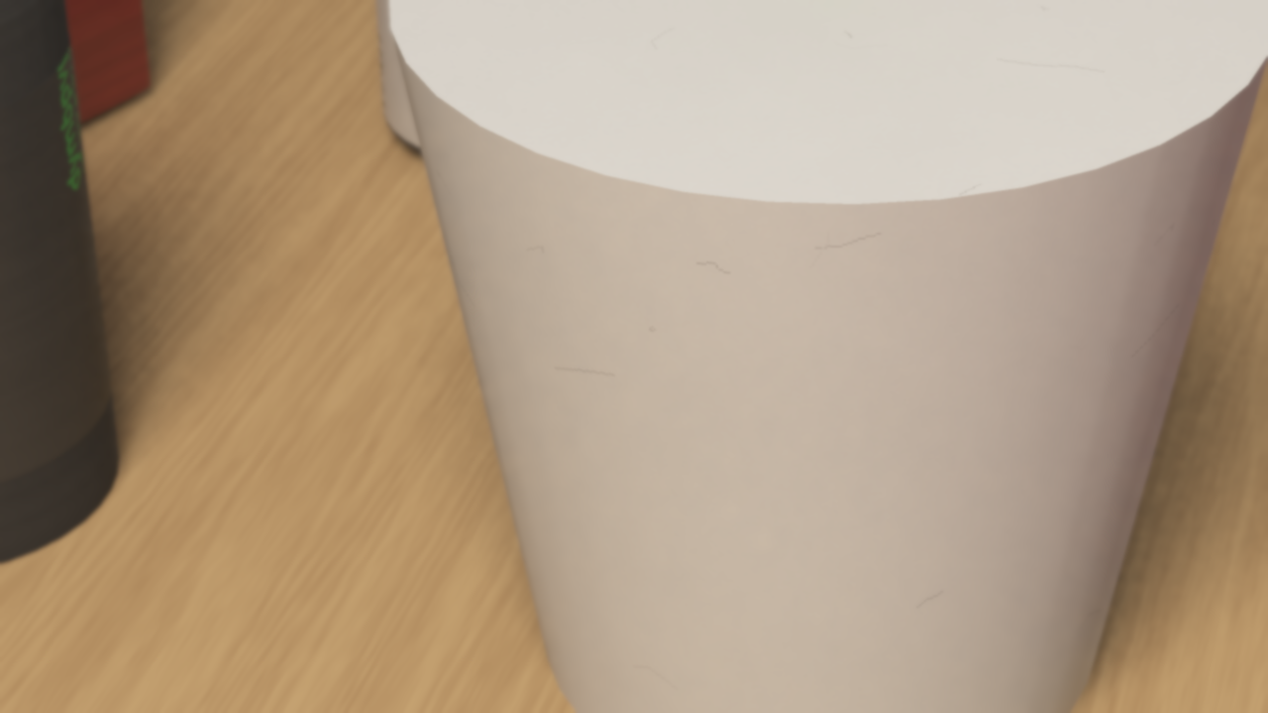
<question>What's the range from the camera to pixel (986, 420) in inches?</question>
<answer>About 16.3 inches.</answer>
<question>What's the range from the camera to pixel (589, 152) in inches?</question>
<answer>About 15.8 inches.</answer>
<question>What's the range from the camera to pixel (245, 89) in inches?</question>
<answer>About 25.6 inches.</answer>
